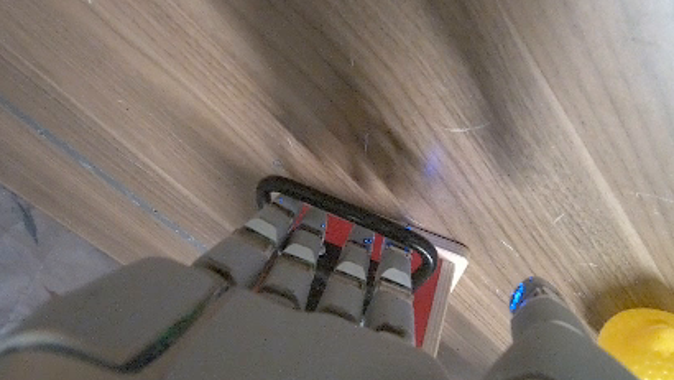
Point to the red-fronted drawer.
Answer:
[428, 298]

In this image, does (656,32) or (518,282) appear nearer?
(656,32)

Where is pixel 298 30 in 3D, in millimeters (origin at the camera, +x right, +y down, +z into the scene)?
(-17, -67, 178)

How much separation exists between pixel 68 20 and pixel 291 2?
6.21 inches

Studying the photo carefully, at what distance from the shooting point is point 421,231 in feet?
0.77

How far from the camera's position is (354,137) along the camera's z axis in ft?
0.68

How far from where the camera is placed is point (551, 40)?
0.14m

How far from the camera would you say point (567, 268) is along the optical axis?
207mm

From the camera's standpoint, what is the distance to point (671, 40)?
120 mm

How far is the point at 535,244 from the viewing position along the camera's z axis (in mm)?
204

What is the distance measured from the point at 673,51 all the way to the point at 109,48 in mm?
282

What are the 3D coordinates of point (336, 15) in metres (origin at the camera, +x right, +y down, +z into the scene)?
(0.000, -0.069, 0.165)

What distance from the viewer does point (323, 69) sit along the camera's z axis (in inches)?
7.33

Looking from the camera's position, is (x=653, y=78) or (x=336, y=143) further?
(x=336, y=143)

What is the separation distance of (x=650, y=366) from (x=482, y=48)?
171 mm

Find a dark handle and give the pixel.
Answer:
(349, 209)

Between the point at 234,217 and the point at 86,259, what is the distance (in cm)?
33.1

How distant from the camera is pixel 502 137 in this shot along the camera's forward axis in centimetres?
16.9

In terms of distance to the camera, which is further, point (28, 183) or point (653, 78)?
point (28, 183)
